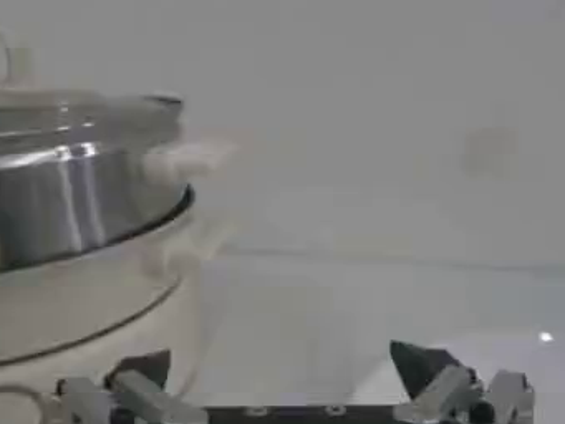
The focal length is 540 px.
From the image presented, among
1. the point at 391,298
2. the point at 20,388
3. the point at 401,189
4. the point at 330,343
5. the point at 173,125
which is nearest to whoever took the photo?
the point at 20,388

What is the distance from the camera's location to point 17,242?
0.947ft

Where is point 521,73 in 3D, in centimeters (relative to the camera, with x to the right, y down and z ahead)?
(24.7, -14.3, 57.5)

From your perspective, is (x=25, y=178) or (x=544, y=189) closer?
(x=25, y=178)

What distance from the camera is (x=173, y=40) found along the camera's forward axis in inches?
25.51

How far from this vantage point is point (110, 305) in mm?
334

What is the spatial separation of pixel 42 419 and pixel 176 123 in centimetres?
21.3

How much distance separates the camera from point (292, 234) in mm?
688

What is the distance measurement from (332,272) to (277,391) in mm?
236

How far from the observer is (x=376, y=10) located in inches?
23.12

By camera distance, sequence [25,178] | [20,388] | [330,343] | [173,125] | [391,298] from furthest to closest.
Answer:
[391,298], [330,343], [173,125], [20,388], [25,178]

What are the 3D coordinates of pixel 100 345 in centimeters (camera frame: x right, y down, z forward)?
(-11.6, 8.5, 33.5)

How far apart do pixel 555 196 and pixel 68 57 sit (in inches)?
23.92

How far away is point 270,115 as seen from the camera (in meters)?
0.648

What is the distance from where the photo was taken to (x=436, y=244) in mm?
650

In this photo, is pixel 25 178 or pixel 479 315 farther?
pixel 479 315

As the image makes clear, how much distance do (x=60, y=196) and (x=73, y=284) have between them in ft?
0.174

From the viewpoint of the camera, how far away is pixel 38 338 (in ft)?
1.022

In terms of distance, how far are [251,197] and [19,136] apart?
0.414m

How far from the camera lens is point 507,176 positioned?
23.98 inches

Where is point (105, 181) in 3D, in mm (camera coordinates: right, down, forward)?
(-105, -18, 316)

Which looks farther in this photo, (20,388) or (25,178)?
(20,388)

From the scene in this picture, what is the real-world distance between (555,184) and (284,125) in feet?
1.011
